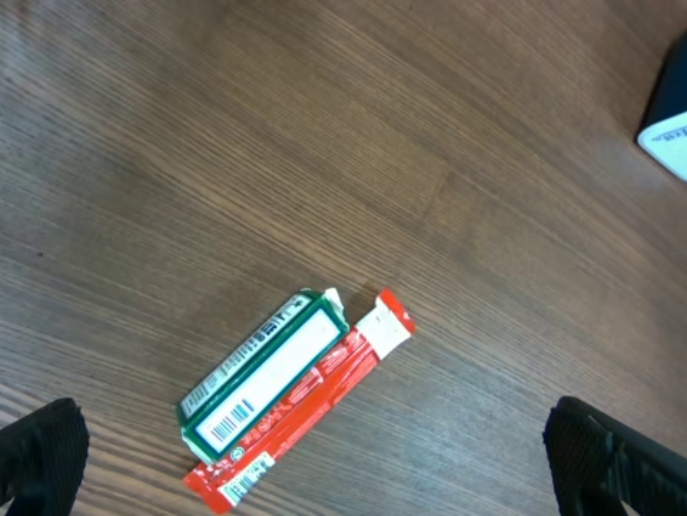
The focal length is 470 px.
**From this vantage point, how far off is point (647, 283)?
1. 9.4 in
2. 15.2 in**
2.

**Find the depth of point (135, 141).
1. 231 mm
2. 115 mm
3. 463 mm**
1.

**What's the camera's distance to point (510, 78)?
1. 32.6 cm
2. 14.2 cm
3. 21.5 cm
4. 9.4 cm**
1.

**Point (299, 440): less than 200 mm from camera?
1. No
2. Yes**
1.

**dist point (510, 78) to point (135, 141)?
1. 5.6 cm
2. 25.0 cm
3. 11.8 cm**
2.

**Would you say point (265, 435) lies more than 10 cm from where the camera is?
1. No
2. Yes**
2.

